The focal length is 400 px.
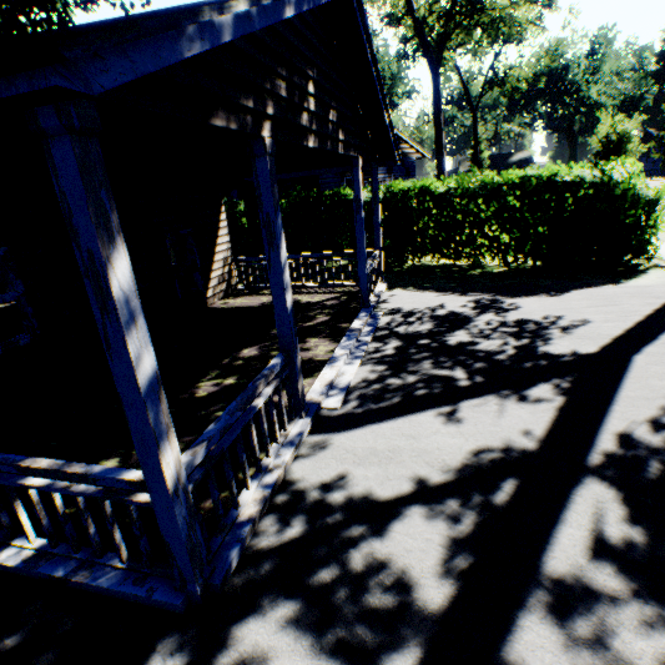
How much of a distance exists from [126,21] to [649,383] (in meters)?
7.02

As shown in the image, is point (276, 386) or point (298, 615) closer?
point (298, 615)

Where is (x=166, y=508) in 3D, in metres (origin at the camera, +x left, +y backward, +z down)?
(1.19, -2.84, 1.26)

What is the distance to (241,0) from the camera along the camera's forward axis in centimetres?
248

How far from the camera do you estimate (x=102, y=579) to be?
129 inches

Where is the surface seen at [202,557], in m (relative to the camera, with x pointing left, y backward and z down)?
(1.03, -3.14, 1.78)

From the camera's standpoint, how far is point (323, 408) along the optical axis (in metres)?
5.75

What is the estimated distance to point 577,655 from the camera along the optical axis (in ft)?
8.73

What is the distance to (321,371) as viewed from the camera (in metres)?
6.86

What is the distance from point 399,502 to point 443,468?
0.72 meters

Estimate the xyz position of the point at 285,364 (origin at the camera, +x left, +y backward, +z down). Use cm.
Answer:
(61, -509, 42)

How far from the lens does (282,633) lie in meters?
2.95

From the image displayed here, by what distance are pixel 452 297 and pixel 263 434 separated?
765cm

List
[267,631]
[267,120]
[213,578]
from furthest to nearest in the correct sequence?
[267,120], [213,578], [267,631]

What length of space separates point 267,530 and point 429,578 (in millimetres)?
1537

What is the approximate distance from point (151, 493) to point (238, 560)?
1245mm

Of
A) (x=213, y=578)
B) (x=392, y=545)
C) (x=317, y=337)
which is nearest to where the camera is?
(x=213, y=578)

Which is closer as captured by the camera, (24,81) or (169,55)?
(24,81)

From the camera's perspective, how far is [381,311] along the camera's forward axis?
1012 cm

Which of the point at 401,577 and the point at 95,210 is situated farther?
the point at 401,577

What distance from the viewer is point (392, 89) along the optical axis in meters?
79.4

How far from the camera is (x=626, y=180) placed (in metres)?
11.8

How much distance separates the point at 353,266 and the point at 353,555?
44.0 ft
